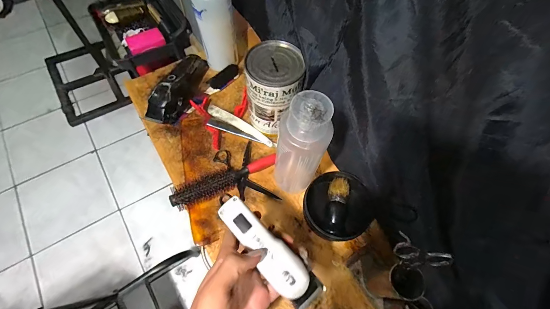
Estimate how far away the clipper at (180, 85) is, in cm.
47.7
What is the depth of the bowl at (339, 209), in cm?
39.3
